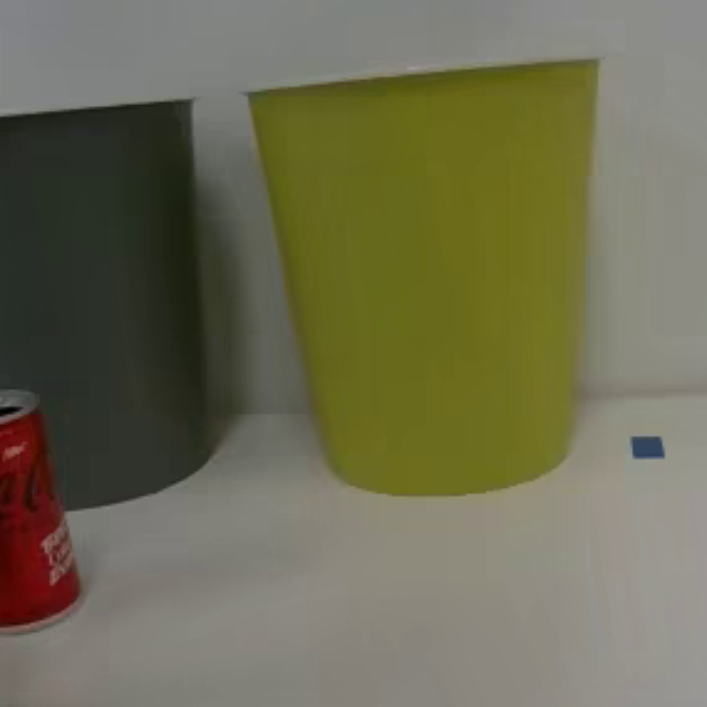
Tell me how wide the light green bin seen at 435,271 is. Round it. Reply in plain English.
The light green bin seen at 435,271 is approximately 17 centimetres in width.
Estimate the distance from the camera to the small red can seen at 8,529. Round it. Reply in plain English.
Measured from the camera, the small red can seen at 8,529 is 44 centimetres away.
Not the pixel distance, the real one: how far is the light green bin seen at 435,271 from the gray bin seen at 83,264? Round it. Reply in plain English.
Going straight from the light green bin seen at 435,271 to the gray bin seen at 83,264 covers 20 centimetres.
